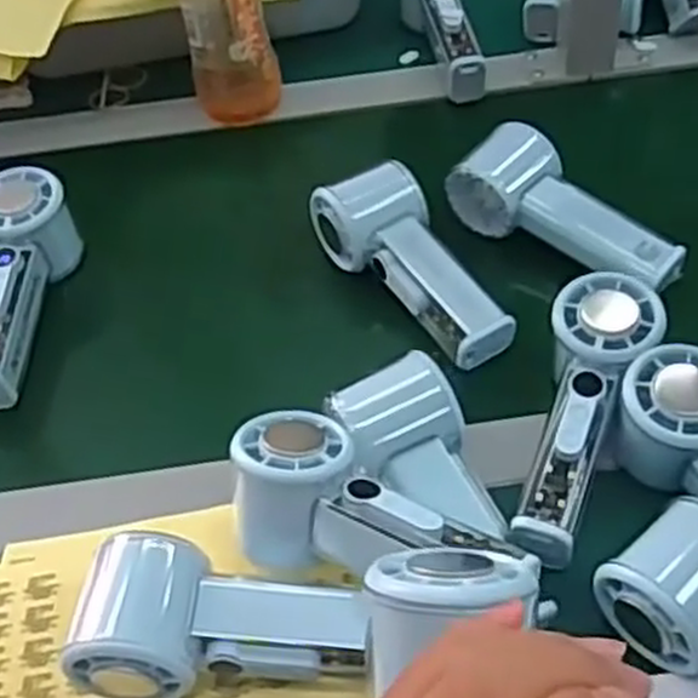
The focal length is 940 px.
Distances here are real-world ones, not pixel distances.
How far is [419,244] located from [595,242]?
4.23 inches

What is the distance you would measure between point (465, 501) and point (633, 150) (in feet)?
1.924

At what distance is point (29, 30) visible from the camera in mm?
646

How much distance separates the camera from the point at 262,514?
1.469 feet

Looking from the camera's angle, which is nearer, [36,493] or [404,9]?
[36,493]

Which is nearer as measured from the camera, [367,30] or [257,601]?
[257,601]

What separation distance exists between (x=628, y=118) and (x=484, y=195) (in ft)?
1.307

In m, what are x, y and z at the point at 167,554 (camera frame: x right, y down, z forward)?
(-0.084, 0.095, 0.446)

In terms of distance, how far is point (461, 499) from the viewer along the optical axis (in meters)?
0.464

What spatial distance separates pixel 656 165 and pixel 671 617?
0.625 metres

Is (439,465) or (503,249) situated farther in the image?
(503,249)

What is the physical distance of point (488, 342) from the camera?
1.786ft

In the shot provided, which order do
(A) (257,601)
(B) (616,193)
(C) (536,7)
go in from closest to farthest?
(A) (257,601)
(C) (536,7)
(B) (616,193)

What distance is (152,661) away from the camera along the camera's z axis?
414 mm

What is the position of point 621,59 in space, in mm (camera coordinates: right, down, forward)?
(215, -228, 724)

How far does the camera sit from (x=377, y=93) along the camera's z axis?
0.729 metres

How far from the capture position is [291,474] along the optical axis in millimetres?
436

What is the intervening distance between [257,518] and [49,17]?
0.408 m

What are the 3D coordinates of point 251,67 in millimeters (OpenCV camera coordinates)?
(-71, -206, 680)

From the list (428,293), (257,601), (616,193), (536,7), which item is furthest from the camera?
(616,193)

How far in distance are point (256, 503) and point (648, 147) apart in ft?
2.110

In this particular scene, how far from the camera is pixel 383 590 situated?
1.047 ft

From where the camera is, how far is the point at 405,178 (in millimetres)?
596
